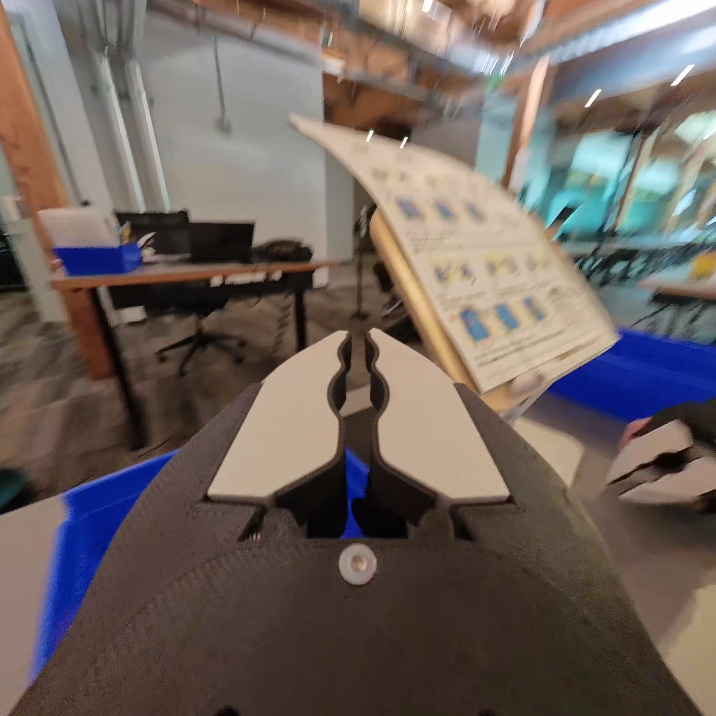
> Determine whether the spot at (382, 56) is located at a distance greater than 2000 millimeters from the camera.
Yep.
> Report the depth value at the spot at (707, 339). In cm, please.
276 centimeters.
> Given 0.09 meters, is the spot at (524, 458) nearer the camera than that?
Yep.
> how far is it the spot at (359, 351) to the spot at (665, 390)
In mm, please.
2254 millimeters.
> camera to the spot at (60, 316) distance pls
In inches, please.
131 inches.
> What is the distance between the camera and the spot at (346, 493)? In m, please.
0.30 meters.
